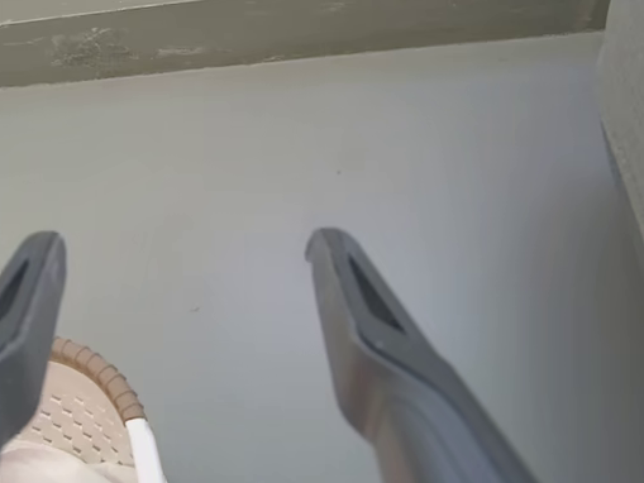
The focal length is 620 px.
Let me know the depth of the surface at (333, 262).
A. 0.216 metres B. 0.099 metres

B

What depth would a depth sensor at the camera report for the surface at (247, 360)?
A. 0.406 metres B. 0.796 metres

A

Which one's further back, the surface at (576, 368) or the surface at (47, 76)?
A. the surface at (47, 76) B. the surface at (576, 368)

A

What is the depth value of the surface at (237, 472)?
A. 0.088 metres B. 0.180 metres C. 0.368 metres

C

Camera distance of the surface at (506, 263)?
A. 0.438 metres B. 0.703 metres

A

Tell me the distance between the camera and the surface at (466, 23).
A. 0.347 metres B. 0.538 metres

B

